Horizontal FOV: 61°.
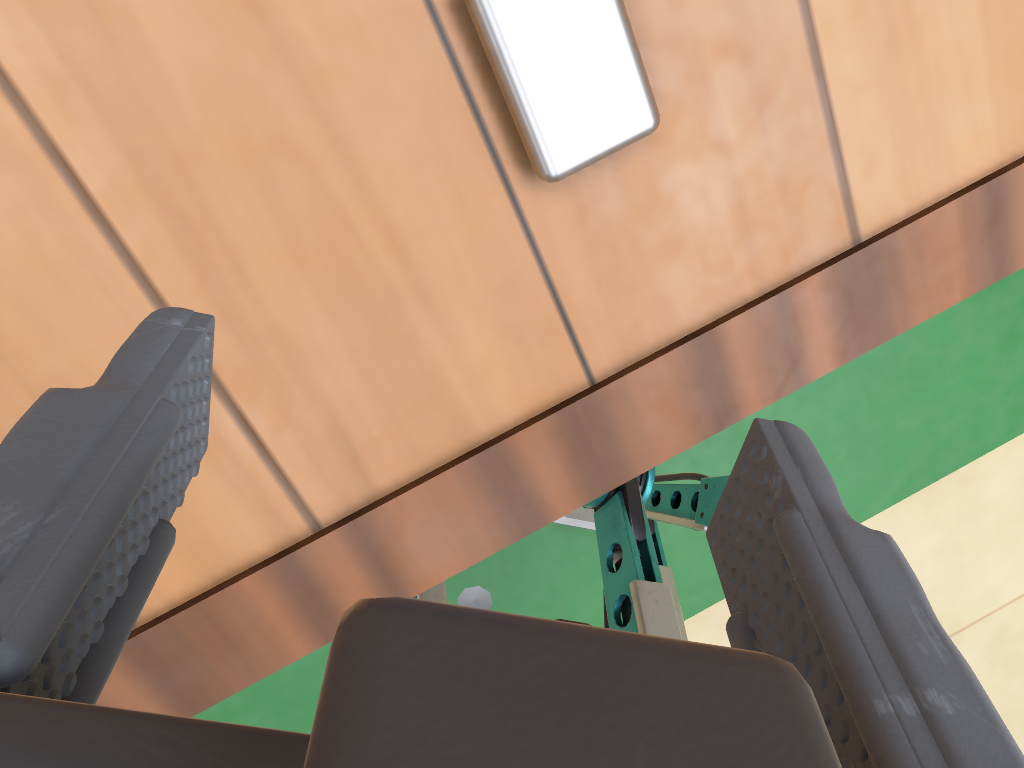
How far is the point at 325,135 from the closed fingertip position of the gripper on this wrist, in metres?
0.18

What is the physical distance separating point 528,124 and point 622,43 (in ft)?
0.14

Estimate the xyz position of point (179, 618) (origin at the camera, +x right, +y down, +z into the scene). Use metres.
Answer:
(-0.135, 0.095, 0.354)

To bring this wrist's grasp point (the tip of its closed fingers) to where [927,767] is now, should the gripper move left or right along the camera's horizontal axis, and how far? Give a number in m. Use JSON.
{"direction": "right", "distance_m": 0.051}

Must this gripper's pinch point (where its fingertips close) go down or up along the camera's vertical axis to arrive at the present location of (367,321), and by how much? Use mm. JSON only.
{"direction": "up", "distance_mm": 32}

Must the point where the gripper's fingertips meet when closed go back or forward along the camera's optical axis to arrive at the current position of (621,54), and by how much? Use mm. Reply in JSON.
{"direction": "forward", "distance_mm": 141}

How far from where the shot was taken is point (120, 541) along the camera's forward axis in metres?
0.11

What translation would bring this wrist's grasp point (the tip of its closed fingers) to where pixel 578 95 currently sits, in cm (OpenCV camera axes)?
(2.9, -10.8, 14.3)

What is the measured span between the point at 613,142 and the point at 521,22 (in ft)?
0.17

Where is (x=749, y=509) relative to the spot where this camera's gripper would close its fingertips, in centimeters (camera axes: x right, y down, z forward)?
(4.7, 1.3, -0.7)

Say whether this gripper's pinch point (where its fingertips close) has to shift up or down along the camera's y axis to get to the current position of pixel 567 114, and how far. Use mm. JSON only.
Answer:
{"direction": "up", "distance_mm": 102}

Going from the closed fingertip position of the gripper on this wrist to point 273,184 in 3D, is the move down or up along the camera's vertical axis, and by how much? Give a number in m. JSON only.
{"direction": "up", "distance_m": 0.077}

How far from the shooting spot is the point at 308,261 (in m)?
0.31

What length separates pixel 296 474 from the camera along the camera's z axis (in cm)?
34.8

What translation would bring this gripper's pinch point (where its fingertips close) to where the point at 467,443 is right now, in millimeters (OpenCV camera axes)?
(-13, 16, 205)

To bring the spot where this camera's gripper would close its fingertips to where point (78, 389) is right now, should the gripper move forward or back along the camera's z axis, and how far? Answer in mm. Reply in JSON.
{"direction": "back", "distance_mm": 40}

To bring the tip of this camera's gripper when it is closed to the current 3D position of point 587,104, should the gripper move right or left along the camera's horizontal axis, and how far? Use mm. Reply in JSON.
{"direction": "right", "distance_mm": 32}

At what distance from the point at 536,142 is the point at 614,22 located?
4.7 cm

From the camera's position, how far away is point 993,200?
1.246ft

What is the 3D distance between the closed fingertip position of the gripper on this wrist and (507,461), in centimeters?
21.0
